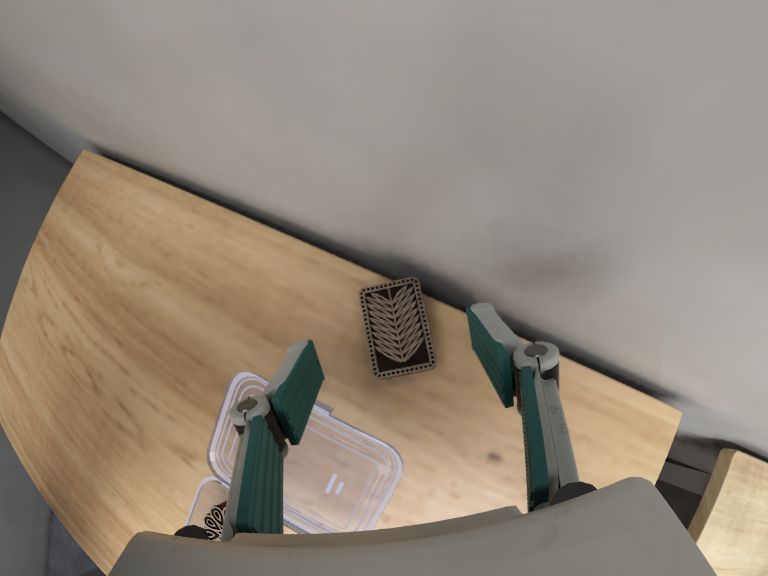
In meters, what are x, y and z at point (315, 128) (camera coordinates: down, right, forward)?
(-0.061, -0.026, 0.127)

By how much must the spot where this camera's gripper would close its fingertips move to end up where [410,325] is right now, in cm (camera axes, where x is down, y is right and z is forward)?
(-0.9, 1.3, 6.2)

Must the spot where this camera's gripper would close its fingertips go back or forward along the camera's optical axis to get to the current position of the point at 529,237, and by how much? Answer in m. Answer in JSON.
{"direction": "back", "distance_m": 0.038}

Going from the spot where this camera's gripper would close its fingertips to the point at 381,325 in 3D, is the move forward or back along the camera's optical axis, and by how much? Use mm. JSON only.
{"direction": "forward", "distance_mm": 62}

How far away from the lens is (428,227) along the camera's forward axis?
0.561 feet

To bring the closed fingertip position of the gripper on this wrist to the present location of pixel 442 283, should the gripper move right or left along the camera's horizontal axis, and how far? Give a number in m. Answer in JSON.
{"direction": "right", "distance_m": 0.037}

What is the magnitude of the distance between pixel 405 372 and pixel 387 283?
0.060 meters

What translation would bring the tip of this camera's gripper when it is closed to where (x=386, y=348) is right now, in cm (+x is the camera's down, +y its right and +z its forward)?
(0.5, -0.3, 5.8)

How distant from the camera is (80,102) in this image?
0.692 feet

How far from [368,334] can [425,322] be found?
3.8cm

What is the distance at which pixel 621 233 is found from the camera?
95 millimetres

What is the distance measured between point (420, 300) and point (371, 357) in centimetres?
4.9

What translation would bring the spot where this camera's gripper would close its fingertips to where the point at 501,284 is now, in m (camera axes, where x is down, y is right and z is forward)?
(-0.036, 0.062, 0.027)

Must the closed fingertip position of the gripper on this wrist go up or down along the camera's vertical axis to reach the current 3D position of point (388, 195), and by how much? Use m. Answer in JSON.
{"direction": "up", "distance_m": 0.075}

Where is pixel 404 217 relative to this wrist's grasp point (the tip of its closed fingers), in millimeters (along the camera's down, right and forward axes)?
(-68, 6, 4)

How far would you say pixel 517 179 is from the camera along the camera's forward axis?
101mm

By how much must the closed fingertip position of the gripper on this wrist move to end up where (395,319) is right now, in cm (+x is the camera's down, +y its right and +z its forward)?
(-1.3, 0.3, 6.2)

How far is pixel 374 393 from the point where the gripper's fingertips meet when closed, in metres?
0.092

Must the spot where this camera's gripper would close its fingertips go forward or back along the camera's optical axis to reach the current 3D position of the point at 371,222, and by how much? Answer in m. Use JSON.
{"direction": "forward", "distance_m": 0.033}

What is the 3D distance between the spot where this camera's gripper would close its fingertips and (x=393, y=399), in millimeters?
91
